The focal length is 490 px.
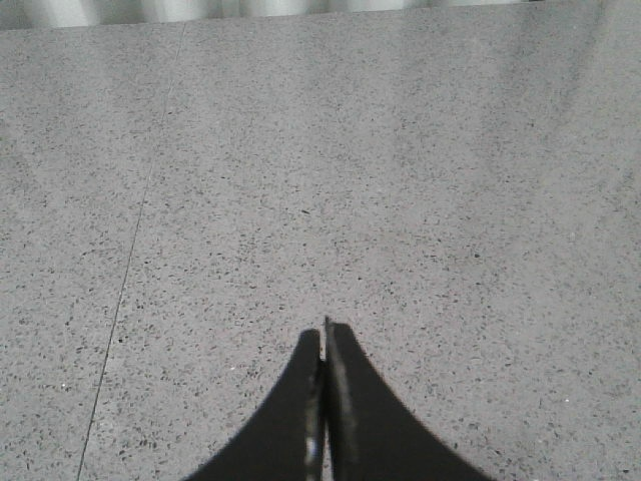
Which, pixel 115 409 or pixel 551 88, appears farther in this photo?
pixel 551 88

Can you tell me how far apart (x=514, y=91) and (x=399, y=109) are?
0.12 metres

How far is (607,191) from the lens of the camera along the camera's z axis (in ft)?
1.27

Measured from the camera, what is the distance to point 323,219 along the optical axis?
36.5 centimetres

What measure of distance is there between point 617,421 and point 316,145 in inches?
11.41

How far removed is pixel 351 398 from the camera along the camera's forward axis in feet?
0.27

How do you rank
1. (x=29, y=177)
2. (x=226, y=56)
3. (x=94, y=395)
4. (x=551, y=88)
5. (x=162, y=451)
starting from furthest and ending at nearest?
(x=226, y=56), (x=551, y=88), (x=29, y=177), (x=94, y=395), (x=162, y=451)

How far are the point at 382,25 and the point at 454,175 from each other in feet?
0.94

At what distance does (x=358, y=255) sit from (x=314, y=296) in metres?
0.05

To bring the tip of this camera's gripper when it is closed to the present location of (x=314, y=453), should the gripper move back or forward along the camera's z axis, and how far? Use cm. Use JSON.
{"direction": "back", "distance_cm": 4.7}

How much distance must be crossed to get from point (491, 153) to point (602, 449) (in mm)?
245

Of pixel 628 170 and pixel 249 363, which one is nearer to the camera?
pixel 249 363

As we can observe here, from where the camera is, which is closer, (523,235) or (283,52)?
(523,235)

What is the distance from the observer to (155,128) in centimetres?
45.1

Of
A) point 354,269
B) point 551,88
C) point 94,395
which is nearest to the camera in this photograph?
point 94,395

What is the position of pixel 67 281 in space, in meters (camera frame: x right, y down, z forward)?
(-0.164, 0.034, 0.327)

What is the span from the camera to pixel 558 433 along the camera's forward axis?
0.26 meters

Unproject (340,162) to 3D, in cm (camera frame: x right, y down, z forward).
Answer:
(1.9, -5.5, 41.3)

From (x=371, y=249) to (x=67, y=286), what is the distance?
0.20 meters

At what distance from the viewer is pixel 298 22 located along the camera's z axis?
1.996ft

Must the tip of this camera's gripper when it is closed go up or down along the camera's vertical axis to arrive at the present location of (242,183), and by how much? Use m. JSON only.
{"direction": "up", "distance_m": 0.068}

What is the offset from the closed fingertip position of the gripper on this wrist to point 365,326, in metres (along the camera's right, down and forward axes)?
(0.026, 0.027, 0.184)

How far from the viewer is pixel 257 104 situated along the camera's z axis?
18.84 inches

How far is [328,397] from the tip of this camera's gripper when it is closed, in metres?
0.03

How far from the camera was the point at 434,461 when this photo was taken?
64 millimetres

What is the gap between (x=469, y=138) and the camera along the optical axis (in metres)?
0.44

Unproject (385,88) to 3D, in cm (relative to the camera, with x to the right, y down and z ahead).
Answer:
(6.8, -14.1, 49.8)
